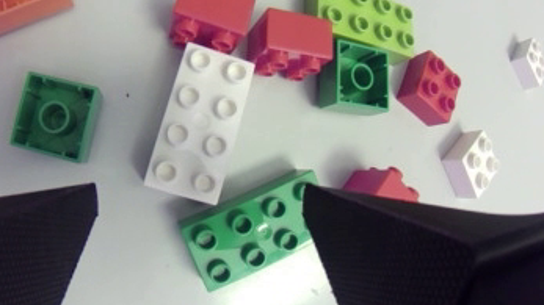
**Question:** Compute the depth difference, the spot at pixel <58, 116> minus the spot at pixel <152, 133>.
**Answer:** -25 mm

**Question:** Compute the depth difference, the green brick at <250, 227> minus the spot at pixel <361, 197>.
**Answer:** 53 mm

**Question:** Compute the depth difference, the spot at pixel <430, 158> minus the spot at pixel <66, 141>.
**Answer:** 79 mm

